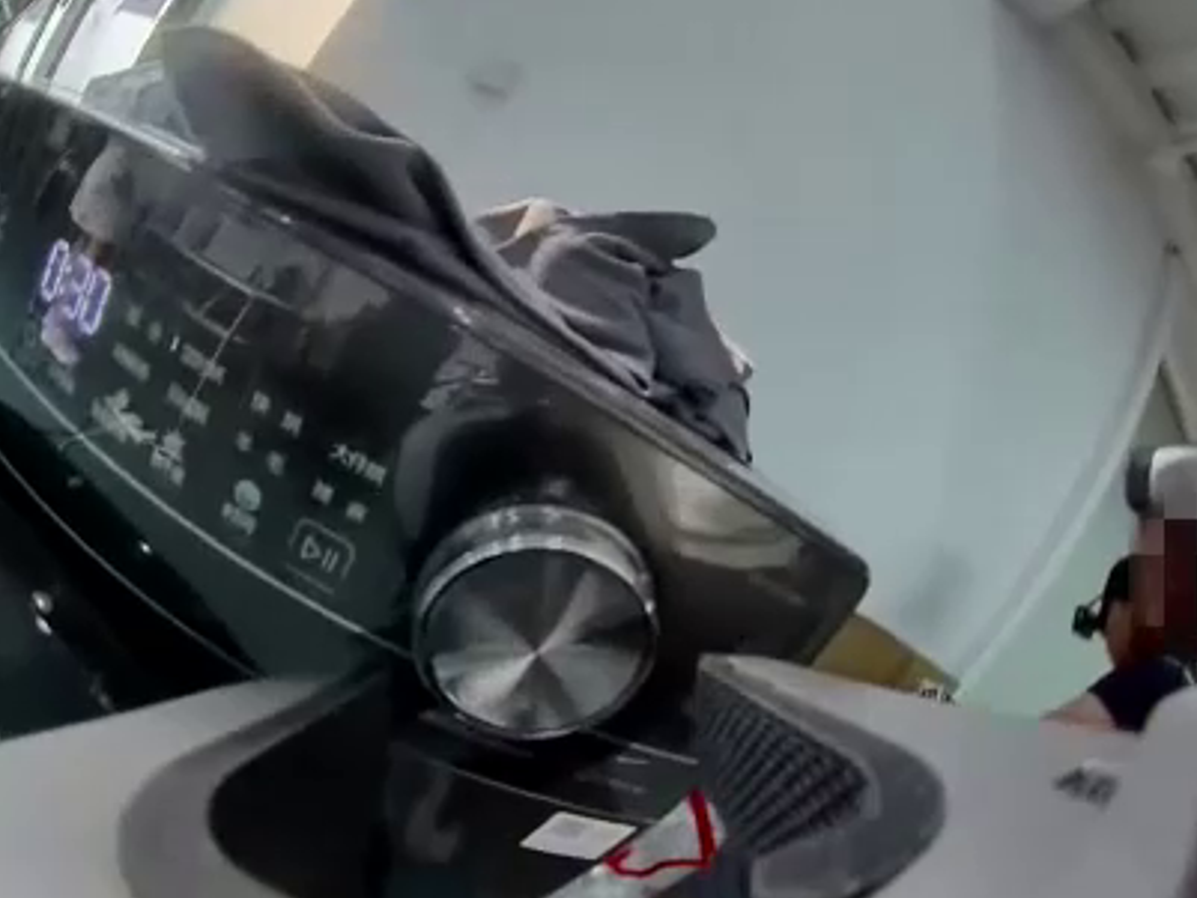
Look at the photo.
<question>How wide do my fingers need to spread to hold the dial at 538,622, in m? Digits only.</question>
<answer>0.060</answer>
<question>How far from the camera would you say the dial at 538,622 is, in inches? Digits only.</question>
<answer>4.0</answer>
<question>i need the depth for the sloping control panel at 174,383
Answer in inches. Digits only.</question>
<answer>4.1</answer>
